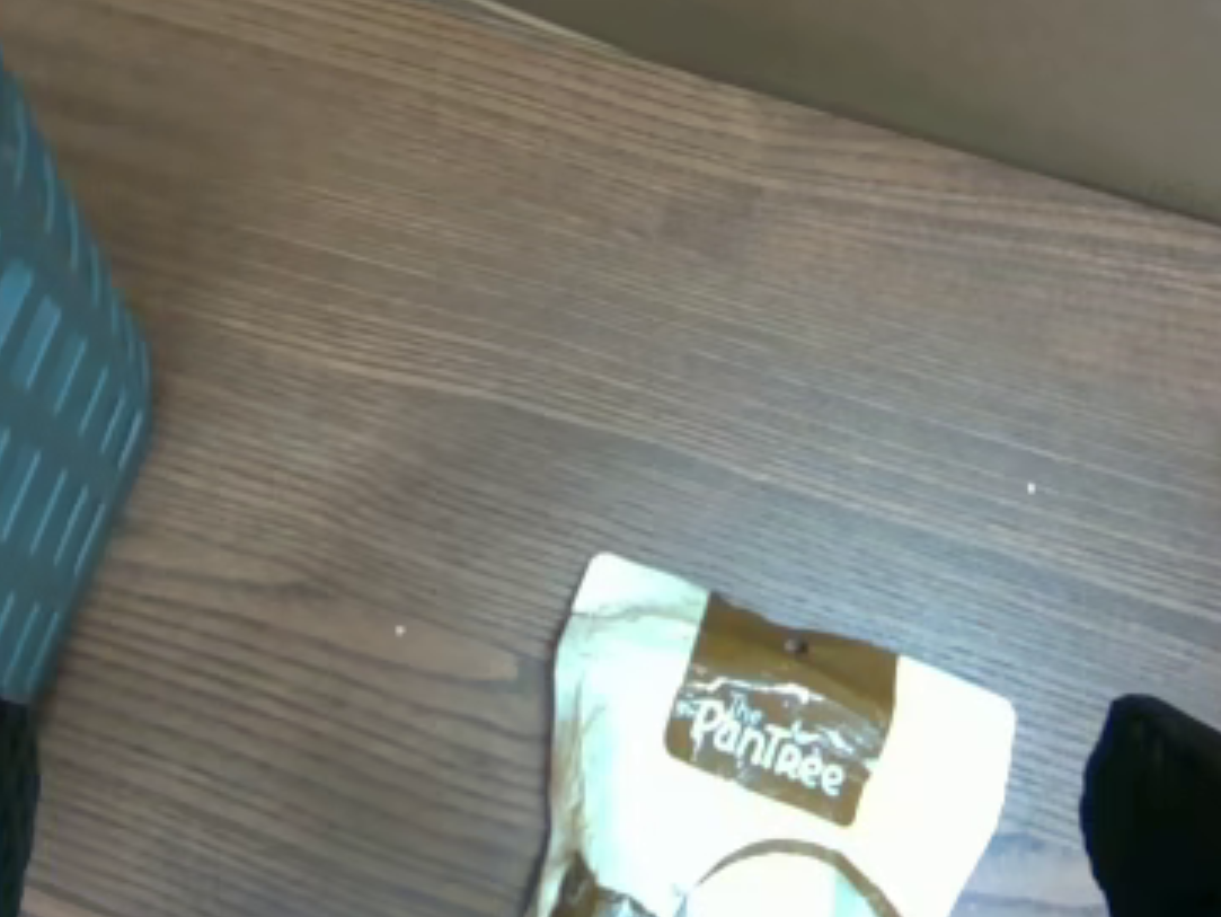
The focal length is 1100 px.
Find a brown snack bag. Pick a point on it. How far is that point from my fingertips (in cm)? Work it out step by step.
Where the fingertips would meet: at (538, 747), depth ≈ 9.5 cm
Brown snack bag: at (782, 763), depth ≈ 35.7 cm
Forward = object depth − fingertip depth = 35.7 − 9.5 = 26.2 cm
Right of the fingertips ≈ 7.7 cm
Down from the fingertips ≈ 9.8 cm
Straight-line distance = √(forward² + right² + down²) = √(26.2² + 7.7² + 9.8²) = 29.0 cm
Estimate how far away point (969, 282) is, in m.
0.45
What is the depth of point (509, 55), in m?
0.48
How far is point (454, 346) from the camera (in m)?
0.43
